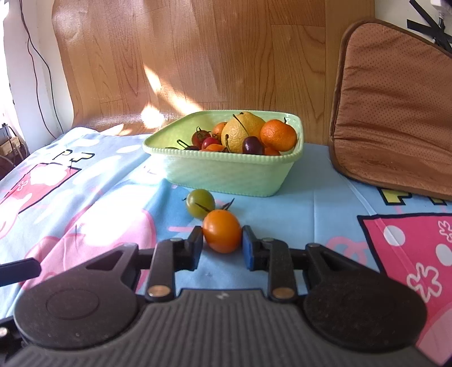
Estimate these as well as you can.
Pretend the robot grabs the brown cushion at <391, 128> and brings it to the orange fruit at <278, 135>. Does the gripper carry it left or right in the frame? Left
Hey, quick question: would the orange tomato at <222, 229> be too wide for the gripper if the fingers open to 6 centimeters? No
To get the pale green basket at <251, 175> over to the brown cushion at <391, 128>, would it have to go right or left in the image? Right
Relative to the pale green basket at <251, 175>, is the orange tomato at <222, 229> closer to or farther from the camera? Closer
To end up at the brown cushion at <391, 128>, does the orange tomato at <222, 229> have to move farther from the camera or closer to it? Farther
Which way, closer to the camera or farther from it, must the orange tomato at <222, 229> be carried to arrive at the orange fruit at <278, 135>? Farther
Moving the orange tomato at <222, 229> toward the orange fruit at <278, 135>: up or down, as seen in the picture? Up
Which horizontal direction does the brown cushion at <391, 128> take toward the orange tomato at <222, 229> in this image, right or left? Left
